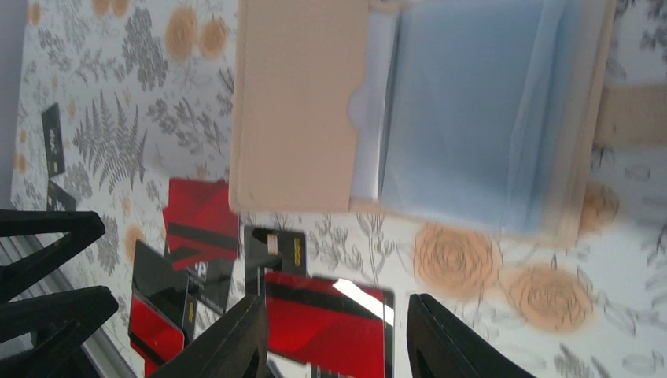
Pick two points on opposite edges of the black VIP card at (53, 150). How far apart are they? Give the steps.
Actual size ≈ 8.4 cm
Endpoints: (49, 107), (56, 175)
Size in the image = √((56 − 49)² + (175 − 107)²) = 68 px
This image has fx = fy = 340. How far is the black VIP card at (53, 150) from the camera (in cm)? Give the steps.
Distance = focal length × actual size / size in the image = 340 × 8.4 / 68 = 42.0 cm
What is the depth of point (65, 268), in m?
0.411
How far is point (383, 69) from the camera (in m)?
0.170
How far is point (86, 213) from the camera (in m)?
0.193
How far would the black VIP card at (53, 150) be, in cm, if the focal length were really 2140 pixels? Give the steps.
Distance = focal length × actual size / size in the image = 2140 × 8.4 / 68 = 264.4 cm
